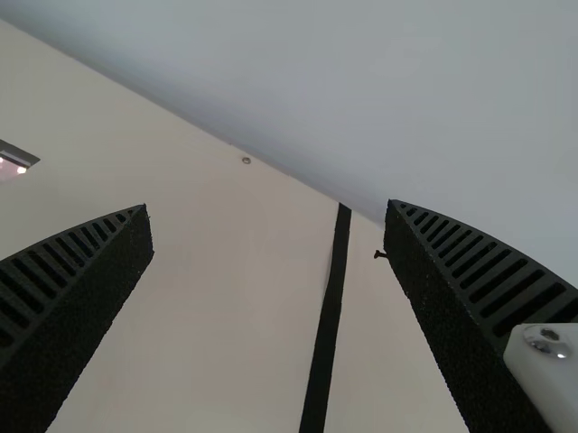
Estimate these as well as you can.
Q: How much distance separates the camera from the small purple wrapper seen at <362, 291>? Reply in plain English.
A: I can't spot any small purple wrapper.
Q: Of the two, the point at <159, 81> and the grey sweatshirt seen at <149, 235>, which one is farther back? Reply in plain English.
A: I don't see a grey sweatshirt.
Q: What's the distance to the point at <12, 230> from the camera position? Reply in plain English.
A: From where the picture was taken, the point at <12, 230> is about 0.322 m away.
